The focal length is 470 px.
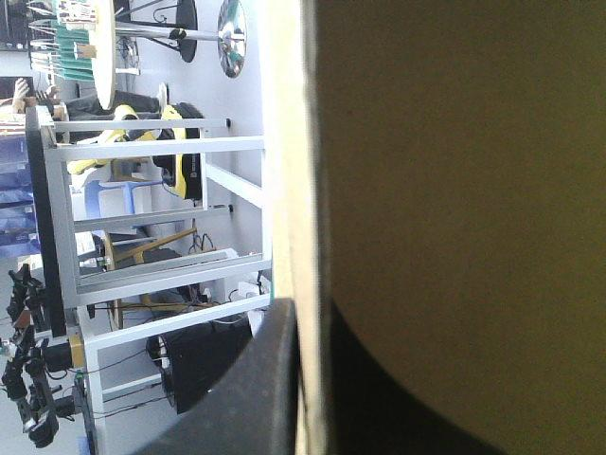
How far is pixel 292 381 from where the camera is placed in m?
0.086

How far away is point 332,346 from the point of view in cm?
8.9

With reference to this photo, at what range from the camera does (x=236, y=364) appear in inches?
3.32

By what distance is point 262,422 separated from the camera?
6.6 centimetres

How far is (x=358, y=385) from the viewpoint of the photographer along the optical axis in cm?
7.6

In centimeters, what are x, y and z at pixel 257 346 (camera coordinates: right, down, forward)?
(-0.8, 2.7, 9.0)

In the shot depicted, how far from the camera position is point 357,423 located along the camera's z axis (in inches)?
2.55

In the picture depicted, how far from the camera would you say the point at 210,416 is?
0.068 metres

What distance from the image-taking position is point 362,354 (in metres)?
0.086

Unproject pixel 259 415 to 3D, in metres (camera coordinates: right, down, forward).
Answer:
(-0.006, 0.030, 0.067)

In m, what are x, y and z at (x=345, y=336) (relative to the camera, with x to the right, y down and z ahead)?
(0.009, 0.026, 0.093)

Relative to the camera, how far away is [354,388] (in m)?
0.075
